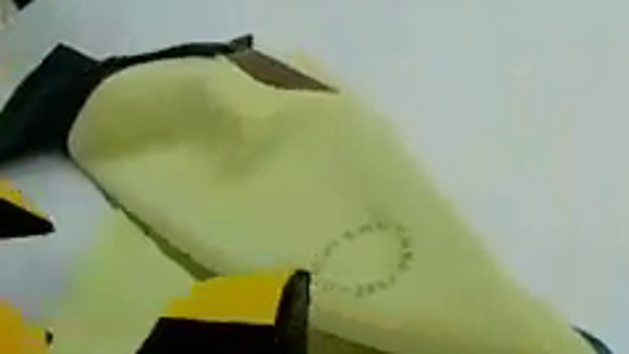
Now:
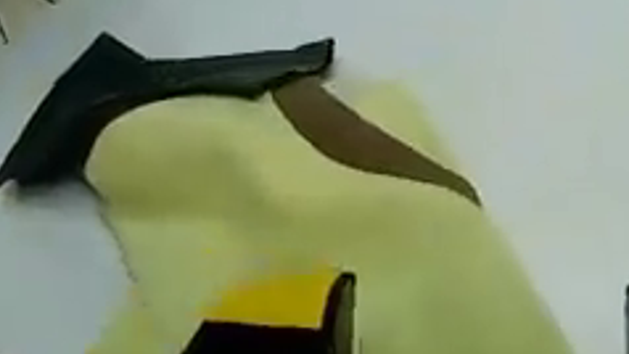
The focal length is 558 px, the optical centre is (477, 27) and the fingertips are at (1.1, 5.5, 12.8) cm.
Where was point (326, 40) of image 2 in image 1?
[247, 36]
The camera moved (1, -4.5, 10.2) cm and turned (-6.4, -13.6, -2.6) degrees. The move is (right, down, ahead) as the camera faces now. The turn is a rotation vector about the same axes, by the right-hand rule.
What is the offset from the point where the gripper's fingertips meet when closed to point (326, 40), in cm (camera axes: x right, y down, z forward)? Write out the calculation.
Match in image 1: (247, 36)
Lens distortion: large, but it has little effect on this depth
Corrected for the turn = (247, 36) rotated by (6.4, 13.6, 2.6) degrees = (391, -32)
Disparity in y = -32 − 40 = -72 px
Pixels from centre = -32 − 27 = -59 px
Depth = (focal length × move down − pixels from centre × move ahead) / disparity = (558 × (-4.5) − (-59) × 10.2) / (-72) = (-2511 − (-601.8)) / (-72) = -1909.2 / (-72) = 26.5 cm
Right of the camera ≈ -7.4 cm
Down from the camera ≈ 0.7 cm
From the fingertips = (right, down, depth) − fingertips = (-7.4, 0.7, 26.5) − (1.1, 5.5, 12.8) = (-8.5, -4.8, 13.7) cm
Is that point where the fingertips would close? no
